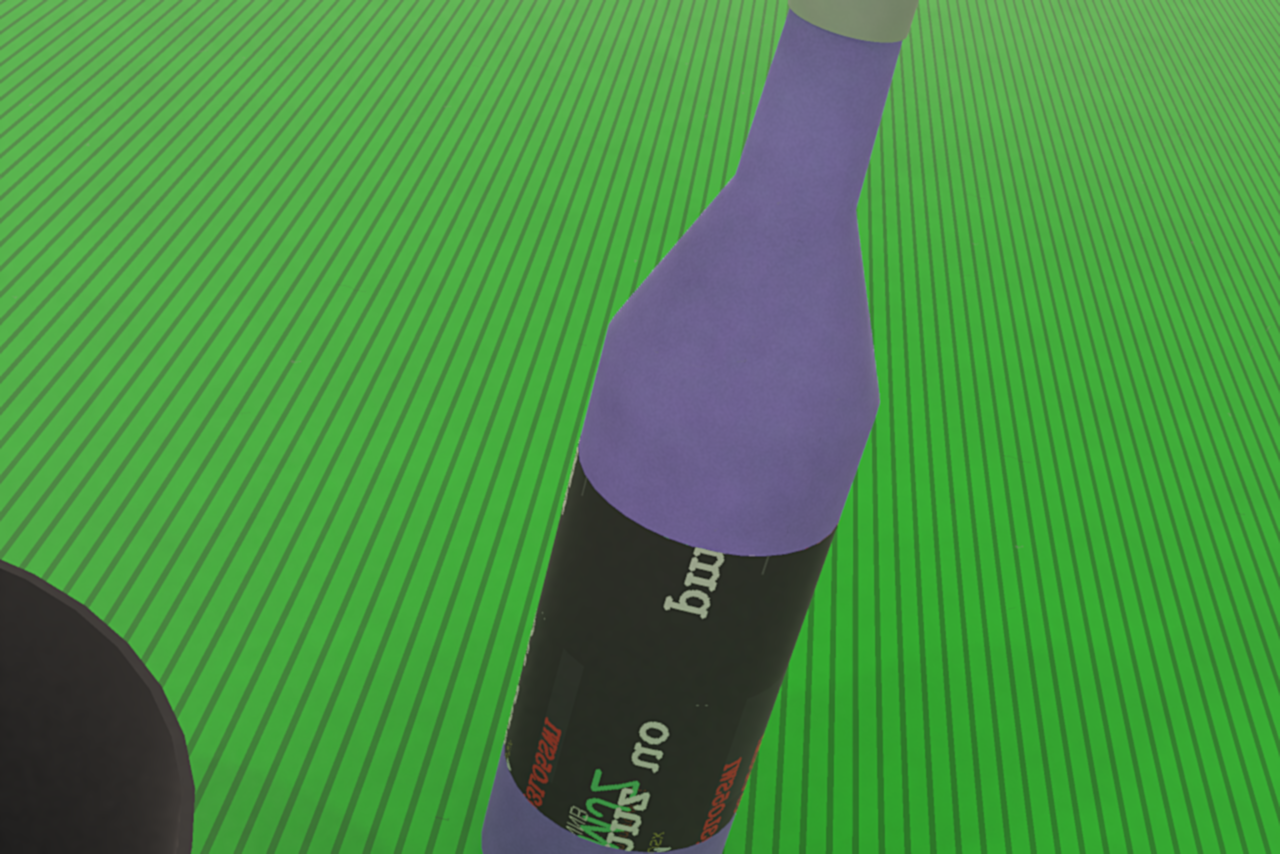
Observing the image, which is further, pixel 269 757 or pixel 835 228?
pixel 269 757

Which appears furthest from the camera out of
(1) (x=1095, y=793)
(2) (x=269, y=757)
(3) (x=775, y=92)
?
(1) (x=1095, y=793)

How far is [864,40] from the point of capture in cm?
40.9

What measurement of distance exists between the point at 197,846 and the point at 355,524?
0.180 metres

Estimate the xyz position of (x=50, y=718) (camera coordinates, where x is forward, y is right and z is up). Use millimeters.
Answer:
(453, -153, -76)

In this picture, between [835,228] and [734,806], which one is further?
[734,806]

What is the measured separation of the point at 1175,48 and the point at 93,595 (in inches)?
48.41

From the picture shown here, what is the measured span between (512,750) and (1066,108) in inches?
37.69

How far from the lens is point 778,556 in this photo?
1.514 feet

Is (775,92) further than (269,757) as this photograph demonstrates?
No

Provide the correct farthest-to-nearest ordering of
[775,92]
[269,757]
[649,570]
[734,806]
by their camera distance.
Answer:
[269,757] > [734,806] > [649,570] > [775,92]

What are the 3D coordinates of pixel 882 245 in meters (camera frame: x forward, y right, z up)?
(1.035, 0.144, 0.108)

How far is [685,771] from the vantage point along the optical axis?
0.498 m

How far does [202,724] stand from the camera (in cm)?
57.2

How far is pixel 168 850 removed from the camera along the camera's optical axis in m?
0.404

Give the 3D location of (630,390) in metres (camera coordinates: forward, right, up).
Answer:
(0.449, -0.002, 0.009)

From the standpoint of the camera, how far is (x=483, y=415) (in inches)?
30.43

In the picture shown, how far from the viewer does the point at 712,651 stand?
47.4cm

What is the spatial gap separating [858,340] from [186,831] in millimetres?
202

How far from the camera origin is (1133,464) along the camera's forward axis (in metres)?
0.874

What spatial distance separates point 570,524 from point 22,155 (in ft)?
1.710

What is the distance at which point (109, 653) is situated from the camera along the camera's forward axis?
42.8 cm

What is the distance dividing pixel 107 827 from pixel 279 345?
36.4 cm
